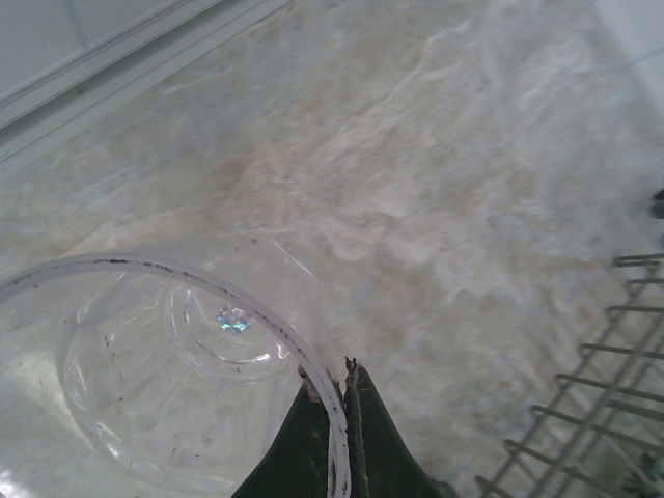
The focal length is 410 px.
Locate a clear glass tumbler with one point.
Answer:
[157,363]

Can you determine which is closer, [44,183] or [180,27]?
[44,183]

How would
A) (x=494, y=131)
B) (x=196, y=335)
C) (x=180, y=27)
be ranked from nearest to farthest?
1. (x=196, y=335)
2. (x=180, y=27)
3. (x=494, y=131)

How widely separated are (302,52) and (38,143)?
0.544 feet

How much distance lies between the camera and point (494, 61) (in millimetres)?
328

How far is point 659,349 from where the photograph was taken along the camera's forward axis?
1.162 feet

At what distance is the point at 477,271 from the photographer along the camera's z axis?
11.89 inches

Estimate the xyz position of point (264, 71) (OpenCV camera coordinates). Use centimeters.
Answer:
(-4.3, -11.5, 26.0)

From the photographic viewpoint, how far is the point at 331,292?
0.261 m

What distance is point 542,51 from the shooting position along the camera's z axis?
349 millimetres

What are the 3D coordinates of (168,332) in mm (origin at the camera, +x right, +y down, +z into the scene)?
(-50, 25, 125)

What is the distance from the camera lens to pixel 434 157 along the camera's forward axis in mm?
299

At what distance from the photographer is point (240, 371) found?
127mm

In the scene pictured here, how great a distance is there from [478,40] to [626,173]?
18.7 centimetres

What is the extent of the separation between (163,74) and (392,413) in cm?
25.5

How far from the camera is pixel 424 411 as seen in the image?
0.904 feet

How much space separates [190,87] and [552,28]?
1.044 feet

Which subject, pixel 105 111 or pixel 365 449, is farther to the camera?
pixel 105 111
